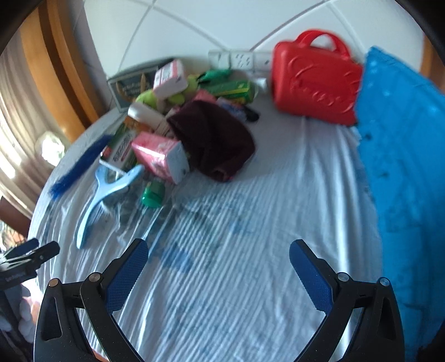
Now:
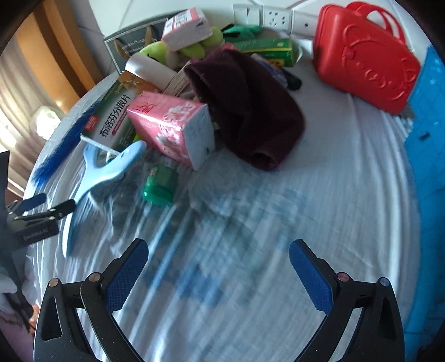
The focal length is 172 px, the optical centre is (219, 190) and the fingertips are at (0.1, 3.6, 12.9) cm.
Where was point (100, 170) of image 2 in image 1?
[110, 185]
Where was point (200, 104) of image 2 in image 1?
[176, 141]
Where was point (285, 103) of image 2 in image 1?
[238, 135]
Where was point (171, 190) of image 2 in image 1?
[160, 196]
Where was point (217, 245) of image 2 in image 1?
[189, 230]
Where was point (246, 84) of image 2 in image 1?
[207, 125]
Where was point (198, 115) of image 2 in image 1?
[175, 148]
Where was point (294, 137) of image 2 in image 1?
[244, 158]
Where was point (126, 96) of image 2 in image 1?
[129, 134]
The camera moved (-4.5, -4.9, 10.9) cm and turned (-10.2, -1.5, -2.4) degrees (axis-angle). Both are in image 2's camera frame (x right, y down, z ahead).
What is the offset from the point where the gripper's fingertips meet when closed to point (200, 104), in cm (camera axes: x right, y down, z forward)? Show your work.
Match in image 1: (176, 141)
Lens distortion: too large to triangulate
Depth ≈ 17.3 cm
Right of the camera ≈ -2.1 cm
Down from the camera ≈ -9.4 cm
From the fingertips = (right, down, depth) - fingertips = (-2.1, -9.4, 17.3) - (0.1, 3.6, 12.9) = (-2.2, -13.0, 4.4) cm
Between the fingers? no
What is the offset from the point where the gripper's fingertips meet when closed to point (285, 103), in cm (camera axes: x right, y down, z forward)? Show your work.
Match in image 1: (238, 135)
Lens distortion: too large to triangulate
Depth ≈ 22.7 cm
Right of the camera ≈ 10.3 cm
Down from the camera ≈ -13.3 cm
From the fingertips = (right, down, depth) - fingertips = (10.3, -13.3, 22.7) - (0.1, 3.6, 12.9) = (10.2, -16.9, 9.8) cm
Between the fingers? no
